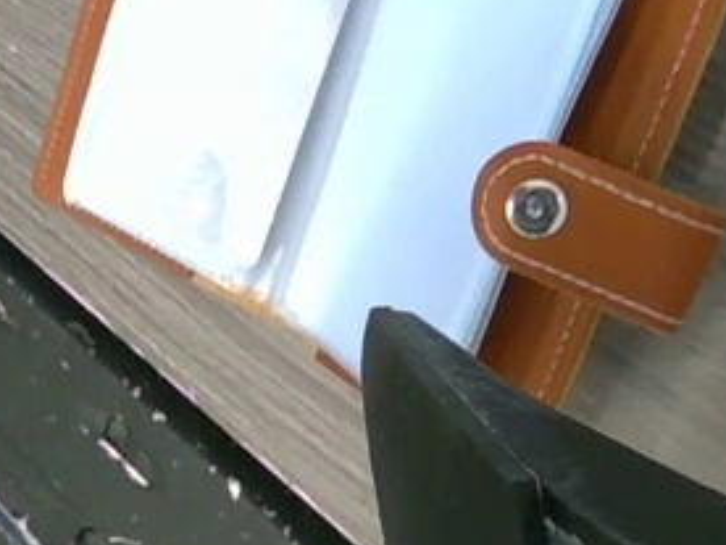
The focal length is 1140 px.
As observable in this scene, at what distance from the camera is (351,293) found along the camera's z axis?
9.45 inches

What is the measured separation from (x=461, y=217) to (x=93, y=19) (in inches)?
4.76

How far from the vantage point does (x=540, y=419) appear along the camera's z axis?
107 mm

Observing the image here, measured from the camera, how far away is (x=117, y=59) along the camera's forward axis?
0.908 ft

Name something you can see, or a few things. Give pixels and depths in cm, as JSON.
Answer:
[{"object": "pale credit card", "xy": [214, 56], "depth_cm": 26.4}]

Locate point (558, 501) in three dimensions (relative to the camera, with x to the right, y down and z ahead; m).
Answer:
(0.014, 0.016, 0.087)

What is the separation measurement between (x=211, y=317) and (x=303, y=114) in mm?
59

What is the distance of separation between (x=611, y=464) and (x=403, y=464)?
36mm

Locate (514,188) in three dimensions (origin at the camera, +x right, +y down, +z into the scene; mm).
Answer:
(24, -14, 193)

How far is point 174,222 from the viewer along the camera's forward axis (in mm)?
272

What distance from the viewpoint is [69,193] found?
0.287 metres

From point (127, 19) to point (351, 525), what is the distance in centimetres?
13.2

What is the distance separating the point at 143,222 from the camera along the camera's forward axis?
27.6 centimetres

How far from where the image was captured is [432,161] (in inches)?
9.00

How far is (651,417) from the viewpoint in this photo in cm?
23.5

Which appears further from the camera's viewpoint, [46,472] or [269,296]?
[46,472]

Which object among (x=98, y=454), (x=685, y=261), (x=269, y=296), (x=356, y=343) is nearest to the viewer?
(x=685, y=261)
